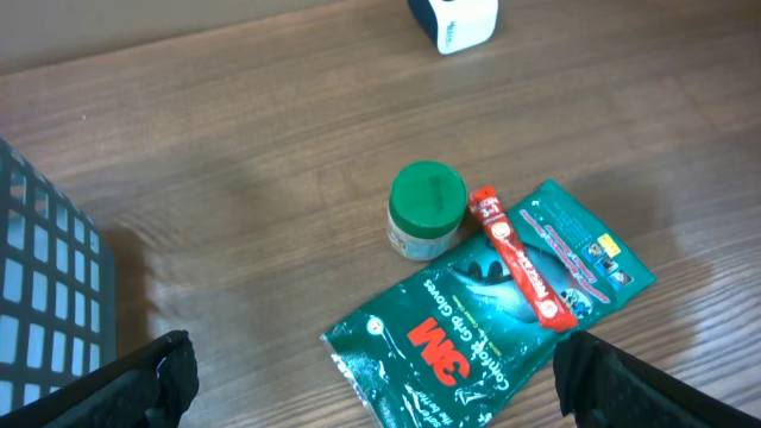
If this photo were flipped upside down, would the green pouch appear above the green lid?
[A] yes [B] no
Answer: A
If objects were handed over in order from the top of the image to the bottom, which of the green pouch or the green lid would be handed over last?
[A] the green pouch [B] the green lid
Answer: A
